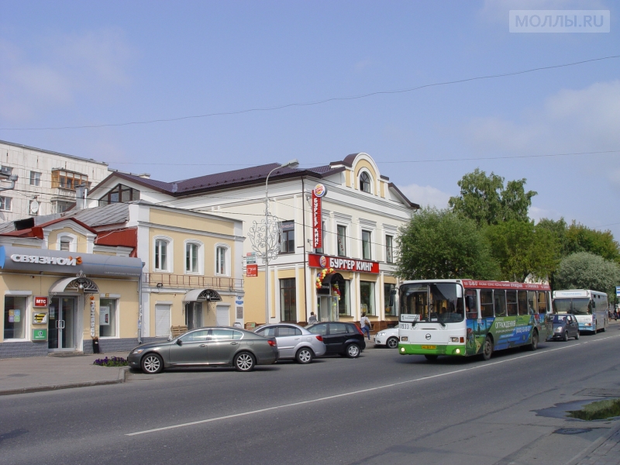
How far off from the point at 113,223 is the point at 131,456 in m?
24.0

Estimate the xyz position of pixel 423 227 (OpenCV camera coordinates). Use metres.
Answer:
(7.83, -0.35, 43.28)

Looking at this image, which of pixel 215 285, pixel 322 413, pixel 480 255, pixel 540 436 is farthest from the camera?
pixel 480 255

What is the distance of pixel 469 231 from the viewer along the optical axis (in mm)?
43281

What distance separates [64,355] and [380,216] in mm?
28143

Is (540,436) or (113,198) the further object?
(113,198)

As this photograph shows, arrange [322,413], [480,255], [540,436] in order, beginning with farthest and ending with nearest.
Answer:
[480,255]
[322,413]
[540,436]

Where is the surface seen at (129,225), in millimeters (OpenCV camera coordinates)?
(-8524, -312, 29703)

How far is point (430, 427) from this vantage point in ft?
32.4

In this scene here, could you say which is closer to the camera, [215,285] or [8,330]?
[8,330]

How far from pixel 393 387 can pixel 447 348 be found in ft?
21.7

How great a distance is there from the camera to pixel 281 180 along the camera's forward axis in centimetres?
4144

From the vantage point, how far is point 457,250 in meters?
42.1

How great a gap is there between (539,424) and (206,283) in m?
24.3

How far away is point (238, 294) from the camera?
34.3 m

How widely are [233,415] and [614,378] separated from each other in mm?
10483

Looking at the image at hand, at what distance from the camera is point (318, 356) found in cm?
2466

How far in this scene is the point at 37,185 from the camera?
67625 mm

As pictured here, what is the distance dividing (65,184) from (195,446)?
6696 centimetres

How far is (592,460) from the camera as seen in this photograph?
7.41 m

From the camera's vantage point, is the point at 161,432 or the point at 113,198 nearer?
the point at 161,432

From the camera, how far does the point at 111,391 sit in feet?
49.1

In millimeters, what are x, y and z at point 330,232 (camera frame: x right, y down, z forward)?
(1394, -26, 42625)
